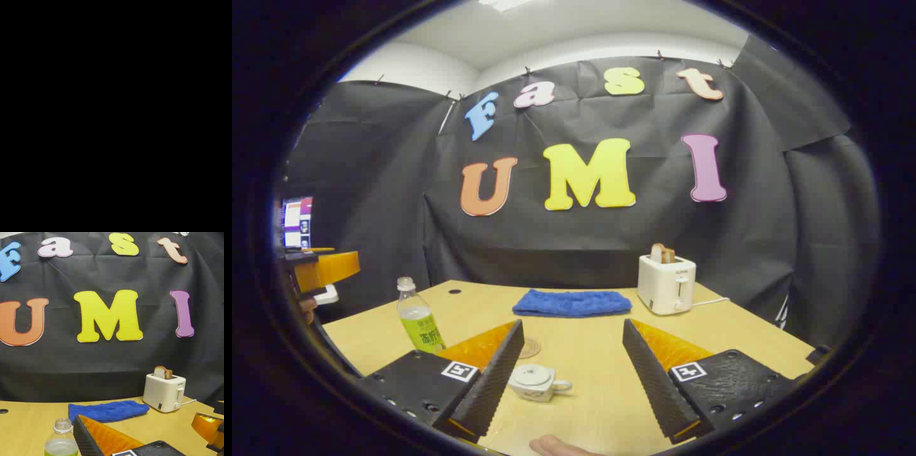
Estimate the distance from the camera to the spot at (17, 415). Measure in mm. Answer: Maybe 464 mm.
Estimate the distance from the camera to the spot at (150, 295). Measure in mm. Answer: Maybe 847 mm.
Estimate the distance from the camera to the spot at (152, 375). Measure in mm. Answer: Maybe 757 mm.
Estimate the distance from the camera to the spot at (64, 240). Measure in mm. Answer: Maybe 754 mm.
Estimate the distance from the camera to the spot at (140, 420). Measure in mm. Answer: Maybe 544 mm.
